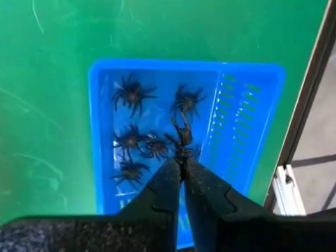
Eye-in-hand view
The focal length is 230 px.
The straight-line distance between the point at column 201, row 29 and the blue tray seen at column 243, row 105 is 63 mm.
Checking the blue tray seen at column 243, row 105 against the point at column 307, row 47, the one with less depth is the blue tray seen at column 243, row 105.
Measured from the camera, the closer of the point at column 204, row 122 and the point at column 201, row 29 is the point at column 201, row 29.
The distance from the camera to the point at column 37, row 196 is 190 mm.
Seen from the camera, the point at column 130, row 145 lies at a depth of 187 mm.
The depth at the point at column 239, row 145 is 173 mm.
The camera's distance to the point at column 203, row 113 comes out to 197 mm.
